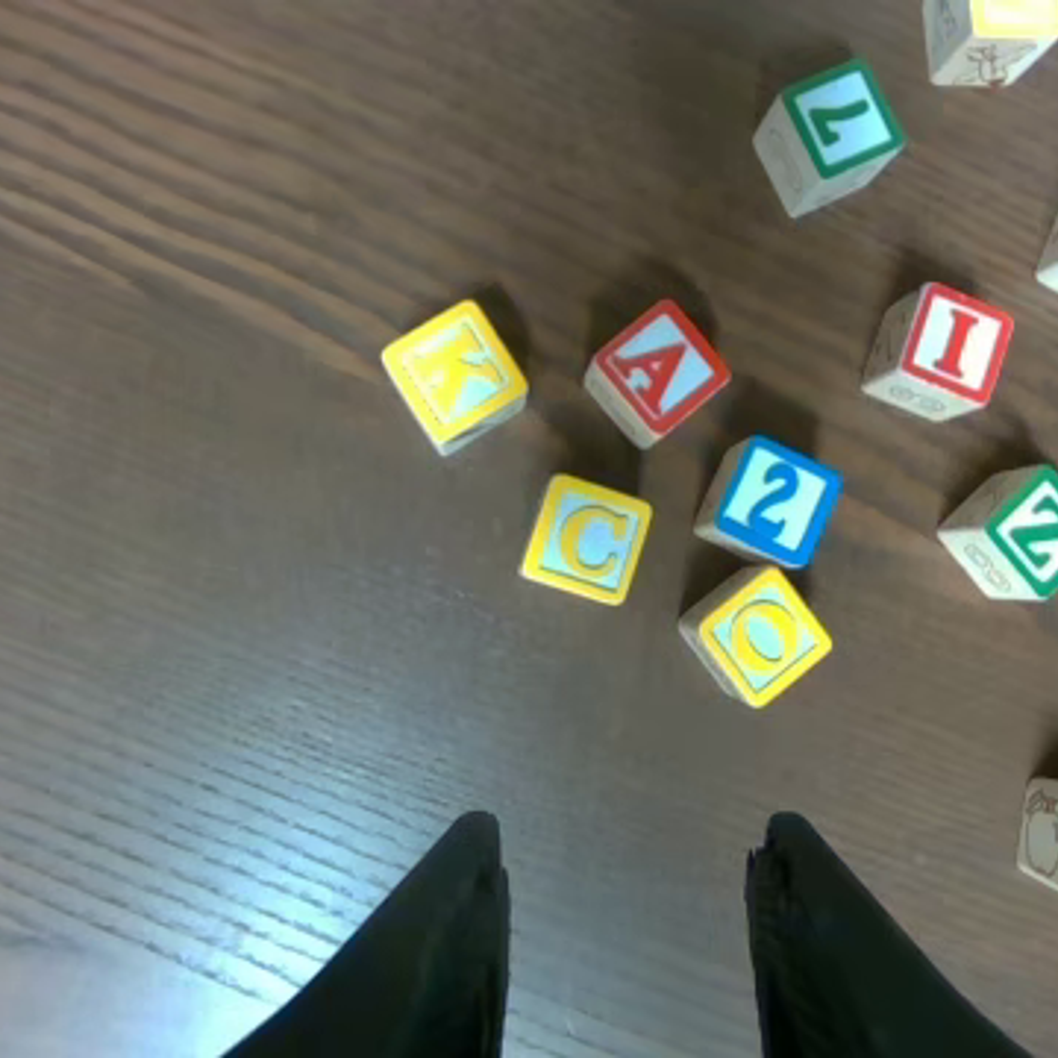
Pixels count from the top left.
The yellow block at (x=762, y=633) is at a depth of 0.269 metres.
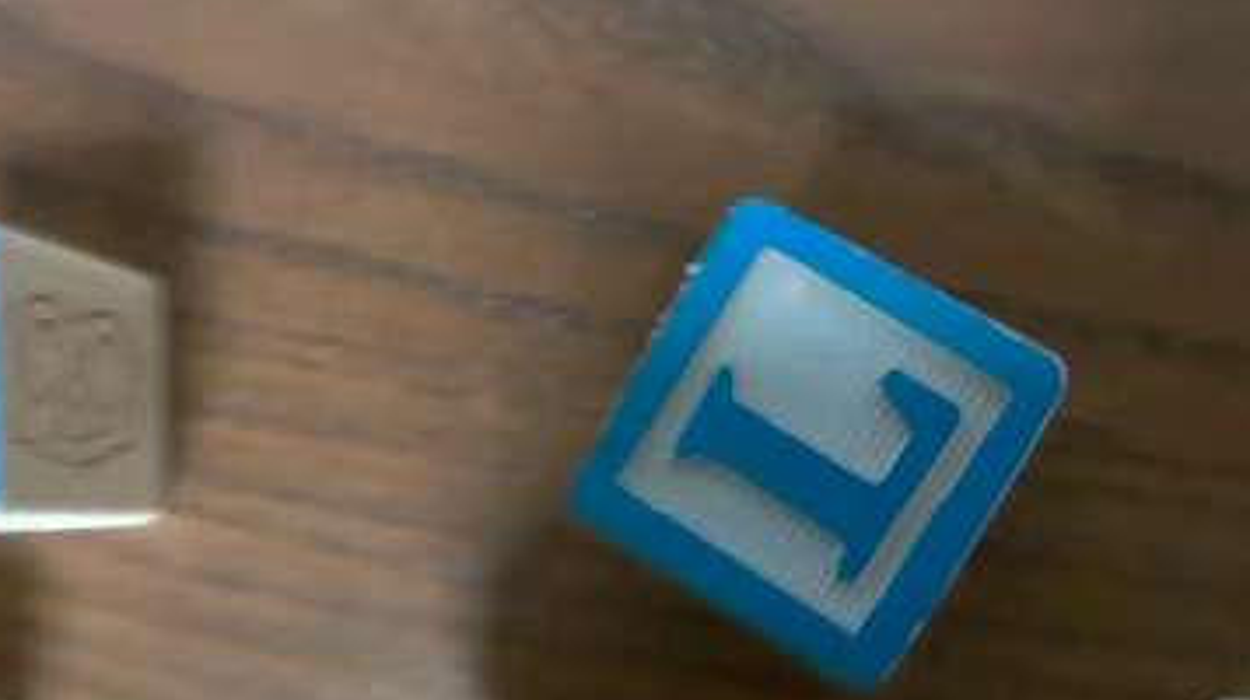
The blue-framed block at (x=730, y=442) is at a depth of 0.094 metres.
